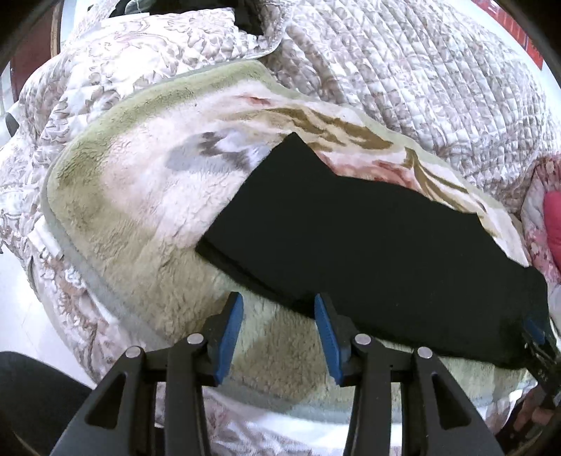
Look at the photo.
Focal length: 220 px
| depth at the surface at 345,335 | 7.7 cm |
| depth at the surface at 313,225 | 15.2 cm |
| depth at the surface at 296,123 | 23.5 cm |
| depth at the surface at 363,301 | 12.9 cm |
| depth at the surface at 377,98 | 35.8 cm |
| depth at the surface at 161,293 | 10.2 cm |
